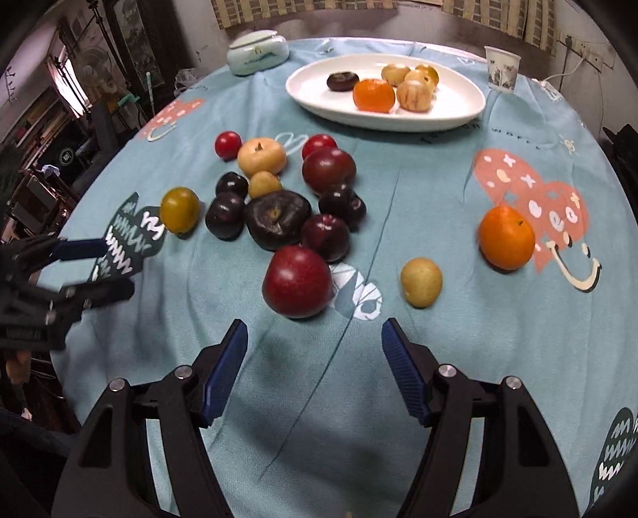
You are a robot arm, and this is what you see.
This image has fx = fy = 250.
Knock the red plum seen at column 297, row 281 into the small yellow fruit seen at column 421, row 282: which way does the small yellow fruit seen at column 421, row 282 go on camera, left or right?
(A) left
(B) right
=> B
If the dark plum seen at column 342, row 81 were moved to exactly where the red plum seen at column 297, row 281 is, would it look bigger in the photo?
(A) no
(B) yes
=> B
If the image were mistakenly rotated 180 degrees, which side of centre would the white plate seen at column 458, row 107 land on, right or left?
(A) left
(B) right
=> A
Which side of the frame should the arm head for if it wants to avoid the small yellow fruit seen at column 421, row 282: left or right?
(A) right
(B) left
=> B
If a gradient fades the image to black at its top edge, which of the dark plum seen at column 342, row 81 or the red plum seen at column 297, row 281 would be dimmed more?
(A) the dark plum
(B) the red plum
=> A
